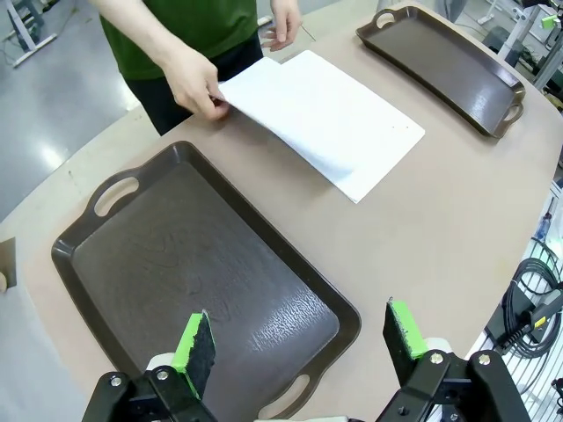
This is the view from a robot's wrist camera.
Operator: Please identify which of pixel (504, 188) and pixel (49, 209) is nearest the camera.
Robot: Pretty sure it's pixel (504, 188).
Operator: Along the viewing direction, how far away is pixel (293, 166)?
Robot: It's roughly 49.8 cm from the lens.
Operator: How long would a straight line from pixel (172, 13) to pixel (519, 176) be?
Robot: The distance is about 76.0 cm.
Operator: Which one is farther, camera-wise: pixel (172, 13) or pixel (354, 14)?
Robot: Pixel (354, 14), I'd say.
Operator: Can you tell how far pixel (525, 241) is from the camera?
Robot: Around 46.6 cm.
